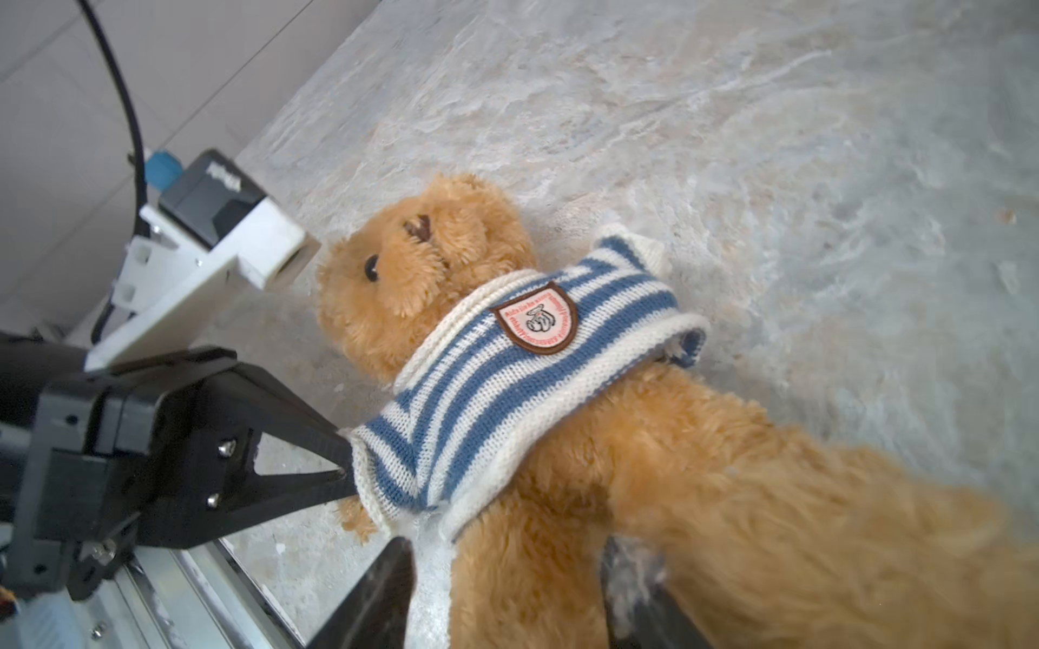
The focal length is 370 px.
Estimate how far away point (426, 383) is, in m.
0.17
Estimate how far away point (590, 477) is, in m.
0.14
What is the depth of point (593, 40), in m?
0.40
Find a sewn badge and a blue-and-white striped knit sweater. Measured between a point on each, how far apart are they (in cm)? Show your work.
Sewn badge: at (539, 316), depth: about 15.4 cm
Blue-and-white striped knit sweater: at (485, 395), depth: about 14.4 cm
Gap across the image: about 3.7 cm
Depth gap = 15.4 - 14.4 = 1.0 cm
Distance = sqrt(gap across the image^2 + depth gap^2) = sqrt(3.7^2 + 1.0^2) = 3.8 cm
